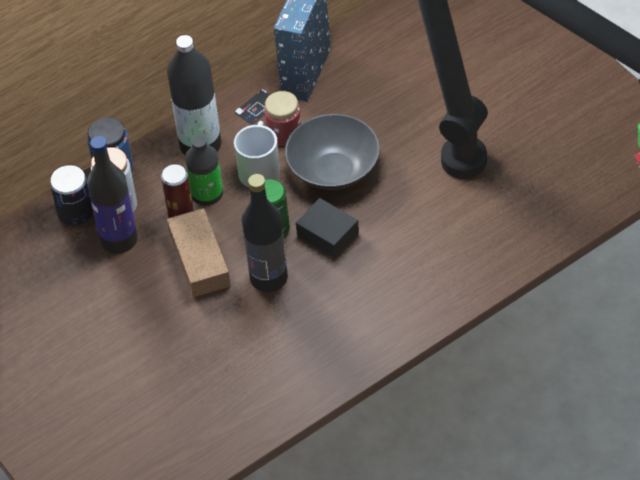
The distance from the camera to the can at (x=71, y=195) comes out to 14 feet.
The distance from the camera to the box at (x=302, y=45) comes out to 15 feet.
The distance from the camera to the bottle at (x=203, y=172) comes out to 14 feet.
